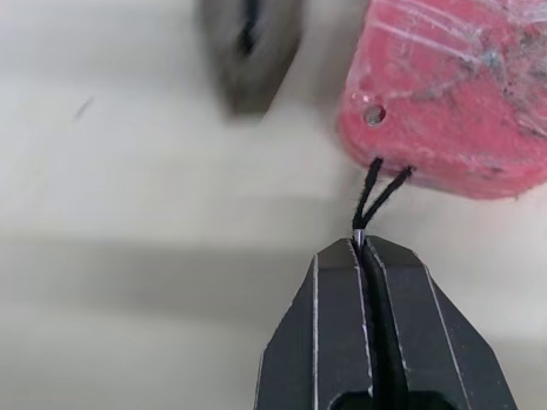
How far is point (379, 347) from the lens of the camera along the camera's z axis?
2.60 inches

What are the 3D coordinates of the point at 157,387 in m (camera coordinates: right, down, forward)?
(-0.023, 0.037, 0.093)

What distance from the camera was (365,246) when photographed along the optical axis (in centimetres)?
9.5

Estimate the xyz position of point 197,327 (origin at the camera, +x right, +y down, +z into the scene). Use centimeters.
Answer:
(-1.6, 2.6, 9.7)

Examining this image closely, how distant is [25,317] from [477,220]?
10.4 centimetres

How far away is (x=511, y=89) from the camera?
3.85 inches

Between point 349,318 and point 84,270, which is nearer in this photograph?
point 349,318

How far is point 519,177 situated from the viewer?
98 millimetres

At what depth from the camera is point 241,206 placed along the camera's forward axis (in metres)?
0.107

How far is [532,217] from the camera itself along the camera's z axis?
107mm

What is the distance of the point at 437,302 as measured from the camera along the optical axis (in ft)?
0.224

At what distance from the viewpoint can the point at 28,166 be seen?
0.113m

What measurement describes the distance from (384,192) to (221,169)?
0.038 meters

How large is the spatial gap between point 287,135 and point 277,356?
6.3 centimetres

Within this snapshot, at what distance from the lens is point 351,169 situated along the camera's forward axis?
4.32 inches

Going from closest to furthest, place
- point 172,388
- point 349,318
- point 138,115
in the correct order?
1. point 349,318
2. point 172,388
3. point 138,115

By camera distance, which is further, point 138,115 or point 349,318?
point 138,115

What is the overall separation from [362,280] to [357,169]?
40mm

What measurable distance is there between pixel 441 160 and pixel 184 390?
7.2 cm

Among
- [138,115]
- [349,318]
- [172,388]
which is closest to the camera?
[349,318]

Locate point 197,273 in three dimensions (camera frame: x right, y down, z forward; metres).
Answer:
(-0.017, 0.015, 0.102)

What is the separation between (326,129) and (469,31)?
3.9cm
